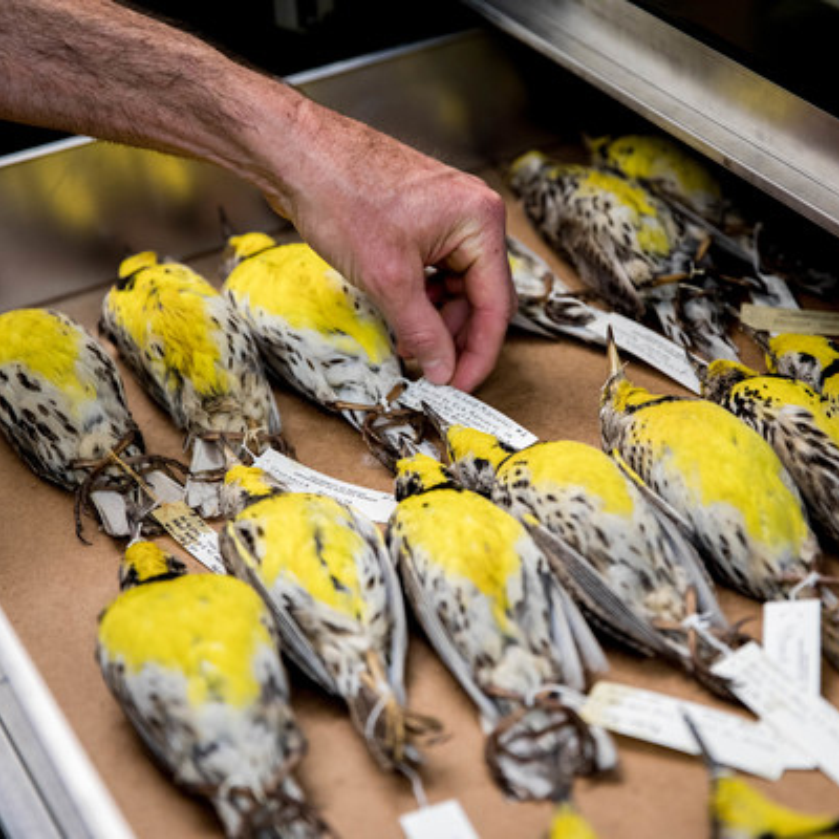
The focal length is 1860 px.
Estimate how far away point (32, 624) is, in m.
0.656
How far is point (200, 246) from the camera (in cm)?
85.5
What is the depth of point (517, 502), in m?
0.653
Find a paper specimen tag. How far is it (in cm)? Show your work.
Location: (676, 735)
Edge pixels: (586, 699), (804, 762)
Size in the image = sqrt((804 - 586)^2 + (762 - 699)^2) = 227 px
Physical size: about 7.3 cm
Distance from the camera = focal length * physical size / size in the image = 1860 * 7.3 / 227 = 59.8 cm
